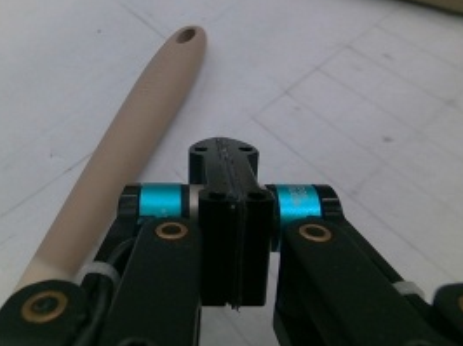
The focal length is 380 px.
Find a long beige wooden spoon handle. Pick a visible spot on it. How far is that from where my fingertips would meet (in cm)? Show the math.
Where the fingertips would meet: at (215, 177), depth ≈ 11.4 cm
Long beige wooden spoon handle: at (155, 98), depth ≈ 15.3 cm
Ahead = object depth - fingertip depth = 15.3 - 11.4 = 3.9 cm
Right of the fingertips ≈ -2.1 cm
Down from the fingertips ≈ -2.9 cm
Straight-line distance = √(ahead² + right² + down²) = √(3.9² + (-2.1)² + (-2.9)²) = 5.3 cm
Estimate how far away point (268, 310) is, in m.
0.11
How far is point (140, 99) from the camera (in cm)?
15.3
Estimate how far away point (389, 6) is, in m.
0.18
